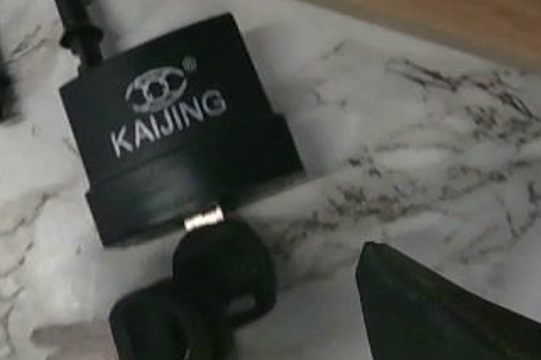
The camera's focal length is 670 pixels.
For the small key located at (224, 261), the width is 2.0 cm.
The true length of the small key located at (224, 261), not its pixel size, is 2.9 cm.
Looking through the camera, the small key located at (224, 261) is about 17.0 cm away.
